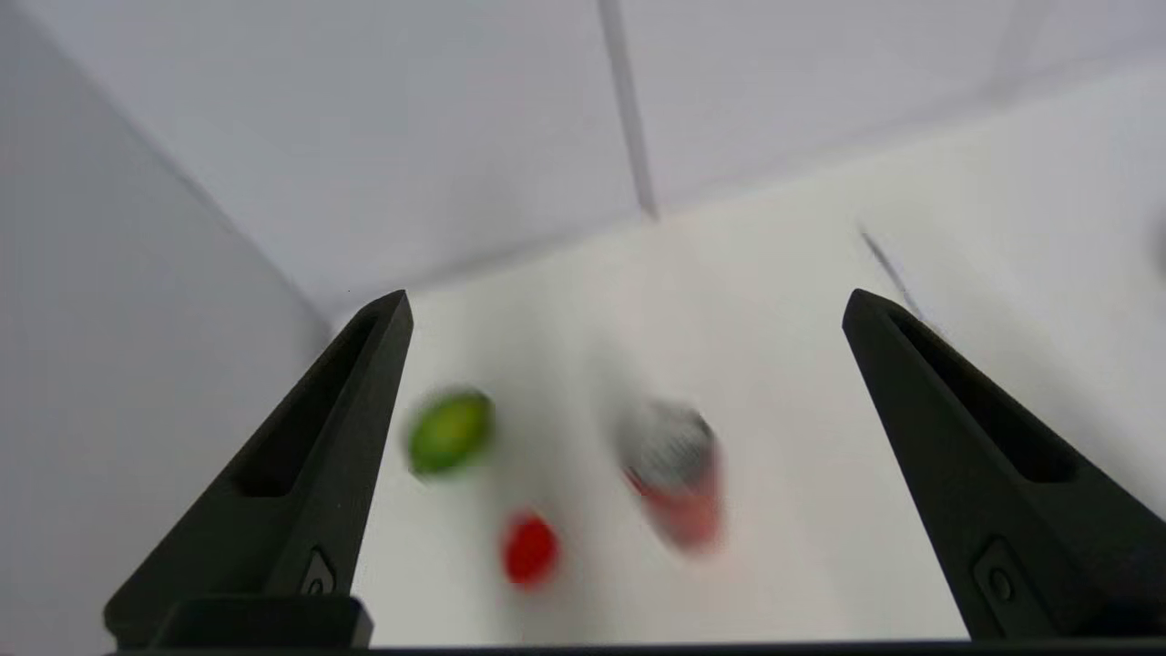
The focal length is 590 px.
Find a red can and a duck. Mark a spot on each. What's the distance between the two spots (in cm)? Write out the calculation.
Red can: at (680, 478), depth ≈ 35.1 cm
Duck: at (530, 549), depth ≈ 47.0 cm
Difference across the image ≈ 13.3 cm
Depth difference = 47.0 - 35.1 = 11.9 cm
Distance = sqrt(difference across the image^2 + depth difference^2) = sqrt(13.3^2 + 11.9^2) = 17.8 cm
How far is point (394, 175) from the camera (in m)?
0.562
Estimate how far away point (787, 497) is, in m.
0.453
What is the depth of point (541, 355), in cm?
58.9
